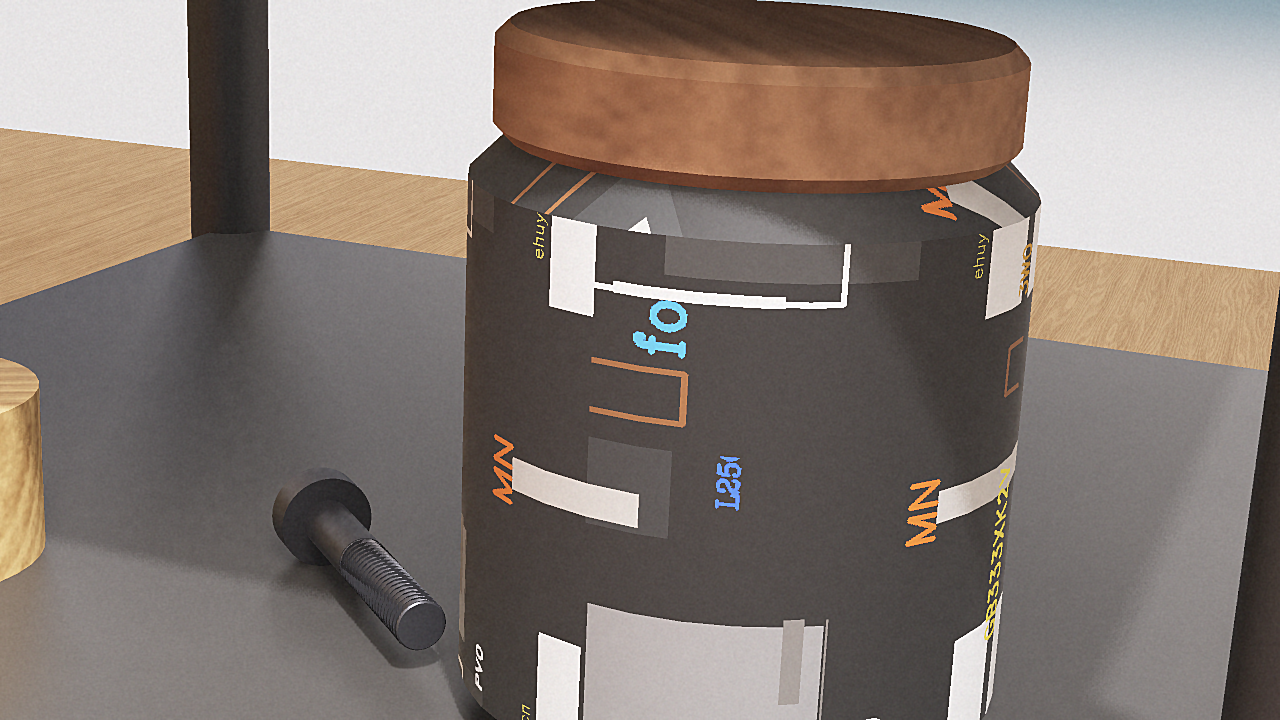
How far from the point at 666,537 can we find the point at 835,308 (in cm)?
3.5

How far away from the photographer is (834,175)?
24.0 centimetres

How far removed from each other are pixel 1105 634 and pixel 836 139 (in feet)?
0.398

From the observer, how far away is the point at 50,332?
1.512ft

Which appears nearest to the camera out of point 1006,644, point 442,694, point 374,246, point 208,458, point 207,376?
point 442,694

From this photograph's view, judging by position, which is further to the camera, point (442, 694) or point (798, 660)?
point (442, 694)

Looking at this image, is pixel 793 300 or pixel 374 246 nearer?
pixel 793 300

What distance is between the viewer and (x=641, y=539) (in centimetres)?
25.1

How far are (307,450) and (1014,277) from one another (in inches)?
6.94

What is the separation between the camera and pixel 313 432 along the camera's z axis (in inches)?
15.84

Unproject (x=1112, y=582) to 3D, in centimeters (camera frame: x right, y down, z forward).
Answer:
(8.0, 3.8, 34.6)

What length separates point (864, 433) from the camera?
0.247 meters

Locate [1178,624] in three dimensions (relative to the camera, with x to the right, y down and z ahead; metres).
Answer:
(0.087, 0.043, 0.330)

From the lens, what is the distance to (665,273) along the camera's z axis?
241mm

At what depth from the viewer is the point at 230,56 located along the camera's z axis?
1.791ft

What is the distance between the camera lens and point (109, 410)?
1.345 feet

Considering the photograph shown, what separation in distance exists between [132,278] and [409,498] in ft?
0.557
